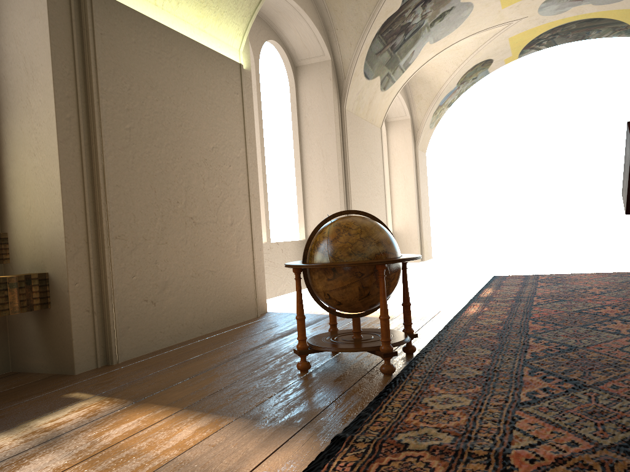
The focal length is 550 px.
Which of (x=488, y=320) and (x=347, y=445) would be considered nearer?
(x=347, y=445)

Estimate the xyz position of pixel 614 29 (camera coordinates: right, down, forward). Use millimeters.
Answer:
(9924, -7226, 18086)

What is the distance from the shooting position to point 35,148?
5470 mm

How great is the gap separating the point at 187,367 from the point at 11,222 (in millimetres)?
2392

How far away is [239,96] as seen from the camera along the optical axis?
8457mm

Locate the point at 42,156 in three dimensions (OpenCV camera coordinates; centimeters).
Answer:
(-272, -90, 544)

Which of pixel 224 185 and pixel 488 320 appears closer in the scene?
pixel 488 320

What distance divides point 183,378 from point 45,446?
5.22ft

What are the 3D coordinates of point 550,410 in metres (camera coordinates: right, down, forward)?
(1.48, 1.03, 3.43)

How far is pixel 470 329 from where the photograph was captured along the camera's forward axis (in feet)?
20.7

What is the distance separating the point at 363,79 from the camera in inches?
526

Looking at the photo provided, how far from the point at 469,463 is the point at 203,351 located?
155 inches

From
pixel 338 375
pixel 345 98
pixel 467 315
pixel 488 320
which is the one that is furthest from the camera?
pixel 345 98

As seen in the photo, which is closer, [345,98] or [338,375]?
[338,375]

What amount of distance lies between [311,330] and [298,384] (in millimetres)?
2507

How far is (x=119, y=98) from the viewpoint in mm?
6035

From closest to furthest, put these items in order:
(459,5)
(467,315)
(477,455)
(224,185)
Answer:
1. (477,455)
2. (467,315)
3. (224,185)
4. (459,5)

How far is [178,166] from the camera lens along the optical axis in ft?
22.8

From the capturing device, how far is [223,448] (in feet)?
10.6

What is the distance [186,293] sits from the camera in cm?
696

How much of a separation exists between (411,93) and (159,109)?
559 inches

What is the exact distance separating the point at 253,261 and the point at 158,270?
2268 mm

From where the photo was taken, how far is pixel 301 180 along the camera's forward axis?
12861 millimetres
